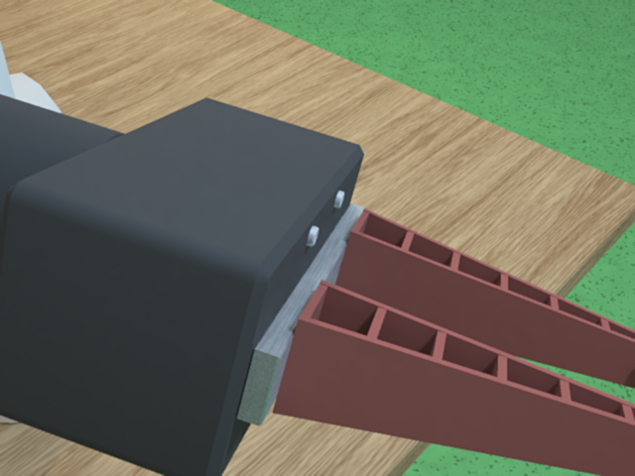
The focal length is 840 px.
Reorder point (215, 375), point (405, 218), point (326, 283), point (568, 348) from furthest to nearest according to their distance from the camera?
point (405, 218) → point (568, 348) → point (326, 283) → point (215, 375)

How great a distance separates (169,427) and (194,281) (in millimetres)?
35

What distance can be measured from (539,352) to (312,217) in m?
0.09

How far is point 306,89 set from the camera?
3.441ft

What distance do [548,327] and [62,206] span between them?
13.9cm

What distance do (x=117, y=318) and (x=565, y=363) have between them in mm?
132

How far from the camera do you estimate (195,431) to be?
17.8 cm

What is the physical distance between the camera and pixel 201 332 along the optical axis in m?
0.17

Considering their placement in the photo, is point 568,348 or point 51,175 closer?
point 51,175

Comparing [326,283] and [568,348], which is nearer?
[326,283]

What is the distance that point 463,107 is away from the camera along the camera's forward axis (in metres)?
2.74

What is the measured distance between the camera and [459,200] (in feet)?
2.91

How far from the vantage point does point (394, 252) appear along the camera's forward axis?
0.24m

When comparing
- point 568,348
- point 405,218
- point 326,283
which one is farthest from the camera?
point 405,218

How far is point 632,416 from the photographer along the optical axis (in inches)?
7.56

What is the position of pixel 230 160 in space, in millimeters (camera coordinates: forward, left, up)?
(221, 23, 21)

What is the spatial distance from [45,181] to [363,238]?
0.10m

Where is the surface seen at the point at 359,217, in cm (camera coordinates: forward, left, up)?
(25.6, -1.3, 0.6)

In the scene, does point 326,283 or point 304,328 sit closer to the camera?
point 304,328

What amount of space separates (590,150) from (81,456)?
223.5 centimetres

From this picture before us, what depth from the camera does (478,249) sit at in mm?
827

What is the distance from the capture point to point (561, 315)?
236mm

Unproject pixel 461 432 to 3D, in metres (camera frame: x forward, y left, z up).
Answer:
(0.191, -0.033, -0.044)
